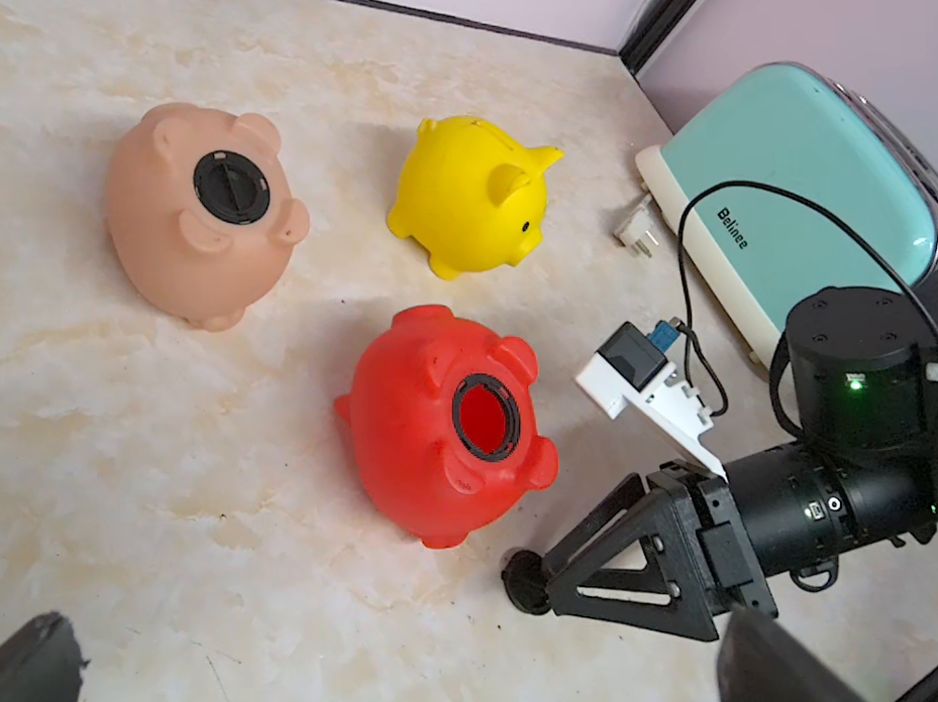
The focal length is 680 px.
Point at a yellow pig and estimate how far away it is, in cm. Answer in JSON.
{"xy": [461, 192], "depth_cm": 48.7}
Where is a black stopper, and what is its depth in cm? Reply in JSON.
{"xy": [231, 188], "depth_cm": 36.8}
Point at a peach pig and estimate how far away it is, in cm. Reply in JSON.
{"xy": [168, 256], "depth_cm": 35.7}
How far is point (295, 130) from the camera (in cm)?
56.2
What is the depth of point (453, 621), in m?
0.38
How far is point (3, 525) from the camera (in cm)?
31.8
